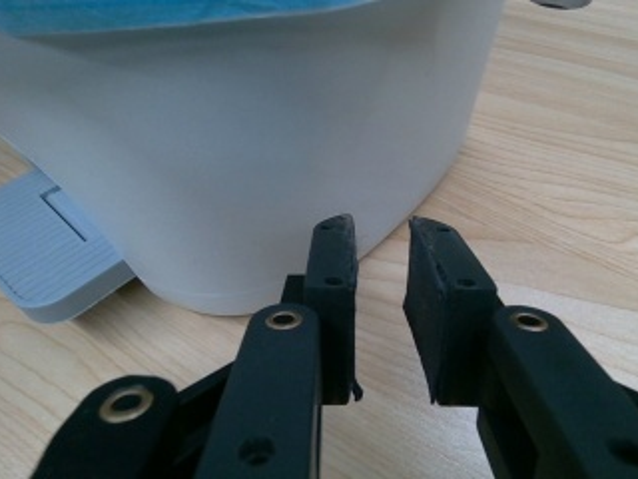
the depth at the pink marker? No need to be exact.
Not in view.
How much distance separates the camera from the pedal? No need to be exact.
Approximately 161 mm.
